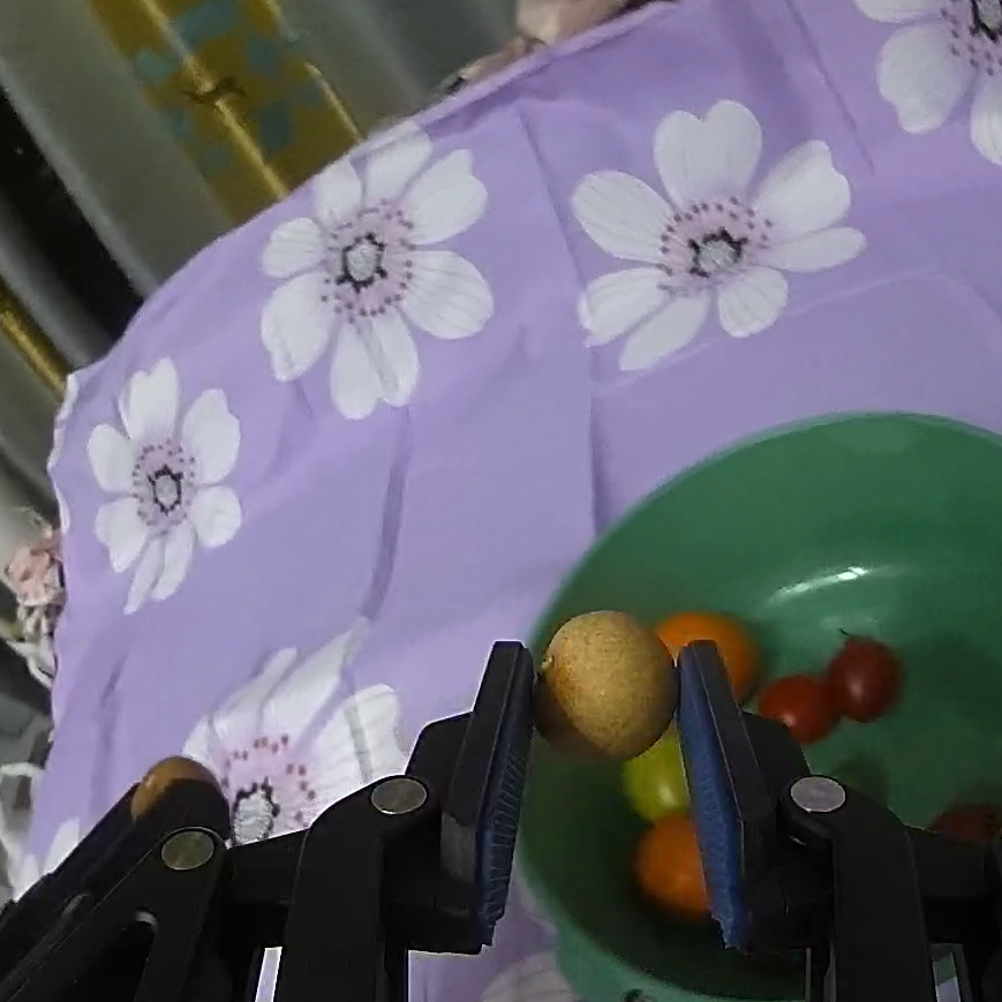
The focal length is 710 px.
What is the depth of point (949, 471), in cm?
23.5
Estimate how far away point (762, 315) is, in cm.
46.2
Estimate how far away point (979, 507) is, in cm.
23.1
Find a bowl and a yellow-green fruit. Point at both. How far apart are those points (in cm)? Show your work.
Bowl: at (911, 533), depth ≈ 26.1 cm
Yellow-green fruit: at (604, 699), depth ≈ 10.9 cm
Offset across the image ≈ 12.1 cm
Depth offset = 26.1 - 10.9 = 15.2 cm
Straight-line distance = √(offset across the image² + depth offset²) = √(12.1² + 15.2²) = 19.4 cm
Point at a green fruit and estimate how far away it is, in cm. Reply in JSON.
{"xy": [655, 788], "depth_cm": 23.9}
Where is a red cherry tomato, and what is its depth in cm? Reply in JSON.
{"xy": [790, 694], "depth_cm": 24.7}
